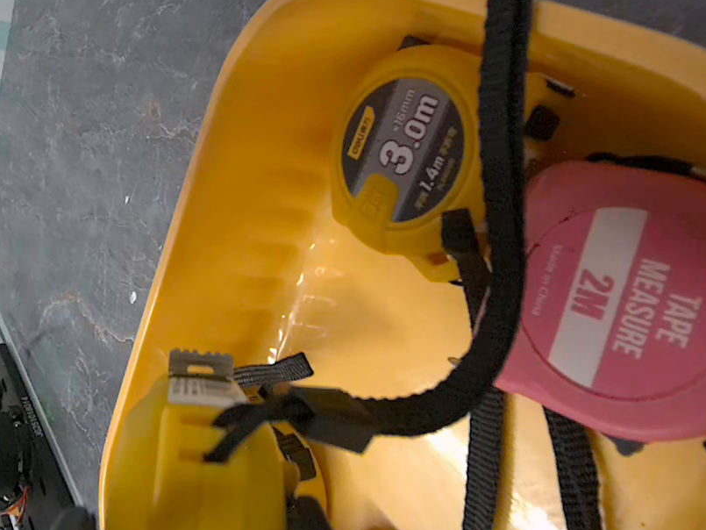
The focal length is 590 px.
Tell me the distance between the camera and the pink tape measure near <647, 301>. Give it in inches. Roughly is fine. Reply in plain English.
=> The depth of the pink tape measure near <647, 301> is 6 in.
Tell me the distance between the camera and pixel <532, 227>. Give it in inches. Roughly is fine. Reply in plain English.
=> The depth of pixel <532, 227> is 7 in.
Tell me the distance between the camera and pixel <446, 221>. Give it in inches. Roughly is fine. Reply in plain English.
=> The depth of pixel <446, 221> is 7 in.
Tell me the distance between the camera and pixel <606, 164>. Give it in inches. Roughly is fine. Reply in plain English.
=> The depth of pixel <606, 164> is 7 in.
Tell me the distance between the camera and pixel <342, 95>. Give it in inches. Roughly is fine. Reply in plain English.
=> The depth of pixel <342, 95> is 9 in.
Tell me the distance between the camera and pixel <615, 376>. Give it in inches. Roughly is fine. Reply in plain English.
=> The depth of pixel <615, 376> is 6 in.
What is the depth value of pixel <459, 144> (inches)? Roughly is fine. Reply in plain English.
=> Relative to the camera, pixel <459, 144> sits at a depth of 7 in.
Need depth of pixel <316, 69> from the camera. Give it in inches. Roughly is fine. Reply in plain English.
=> The distance from the camera to pixel <316, 69> comes out to 8 in.
